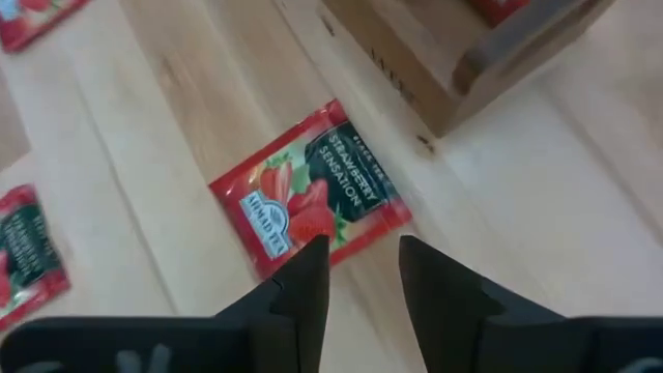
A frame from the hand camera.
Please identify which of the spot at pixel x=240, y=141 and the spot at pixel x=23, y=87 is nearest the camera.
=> The spot at pixel x=240, y=141.
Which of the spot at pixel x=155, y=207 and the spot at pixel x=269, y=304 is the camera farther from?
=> The spot at pixel x=155, y=207.
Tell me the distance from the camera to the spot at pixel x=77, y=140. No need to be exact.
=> 189 mm.
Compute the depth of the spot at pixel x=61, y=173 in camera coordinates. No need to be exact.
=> 189 mm.
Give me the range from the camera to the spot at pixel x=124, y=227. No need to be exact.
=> 177 mm.
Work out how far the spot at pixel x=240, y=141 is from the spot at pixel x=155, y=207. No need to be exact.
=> 57 mm.
